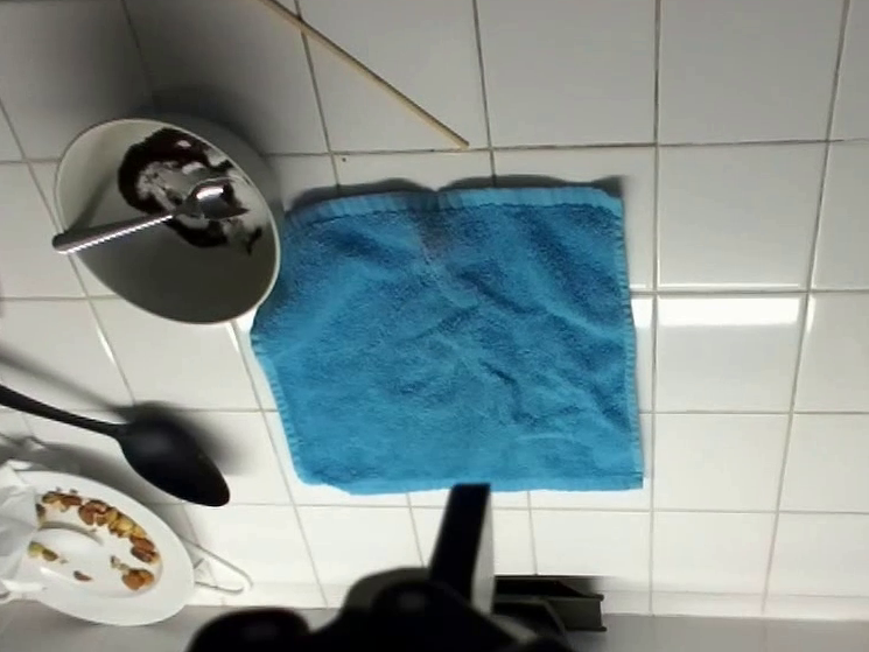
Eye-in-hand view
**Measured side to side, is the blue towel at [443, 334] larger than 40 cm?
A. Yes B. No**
B.

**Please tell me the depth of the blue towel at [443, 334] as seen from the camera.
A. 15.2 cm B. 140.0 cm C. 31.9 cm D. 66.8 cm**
D.

